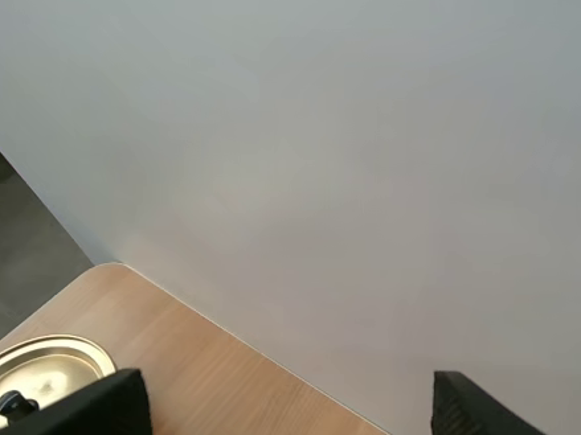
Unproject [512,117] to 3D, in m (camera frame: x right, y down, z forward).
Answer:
(0.076, -0.034, 0.170)

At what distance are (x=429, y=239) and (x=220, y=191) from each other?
0.161 meters

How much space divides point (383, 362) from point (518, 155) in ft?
0.750

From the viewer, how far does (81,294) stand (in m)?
0.673

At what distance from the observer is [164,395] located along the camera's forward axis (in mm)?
548

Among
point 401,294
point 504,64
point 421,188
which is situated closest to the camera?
point 504,64

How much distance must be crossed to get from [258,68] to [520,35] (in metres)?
0.123

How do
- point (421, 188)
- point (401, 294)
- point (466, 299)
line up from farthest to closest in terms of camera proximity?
point (401, 294), point (466, 299), point (421, 188)

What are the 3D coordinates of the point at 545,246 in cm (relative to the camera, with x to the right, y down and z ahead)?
(10.1, 1.1, 19.3)

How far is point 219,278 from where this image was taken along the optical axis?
18.81 inches

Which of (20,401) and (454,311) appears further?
(20,401)

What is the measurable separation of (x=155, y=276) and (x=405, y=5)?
53.3cm

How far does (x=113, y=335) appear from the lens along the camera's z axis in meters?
0.617

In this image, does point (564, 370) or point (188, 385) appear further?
point (188, 385)

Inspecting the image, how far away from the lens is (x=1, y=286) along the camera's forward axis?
1774 millimetres

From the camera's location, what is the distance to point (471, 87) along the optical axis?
0.569 feet

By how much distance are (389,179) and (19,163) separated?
0.585m

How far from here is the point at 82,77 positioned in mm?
371

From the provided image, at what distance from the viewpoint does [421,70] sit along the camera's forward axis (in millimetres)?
183

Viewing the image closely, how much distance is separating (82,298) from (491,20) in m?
0.627

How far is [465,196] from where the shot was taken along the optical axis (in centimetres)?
20.6

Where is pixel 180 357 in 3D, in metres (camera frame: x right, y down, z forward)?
(-0.121, 0.157, 0.578)

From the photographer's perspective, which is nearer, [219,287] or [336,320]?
[336,320]
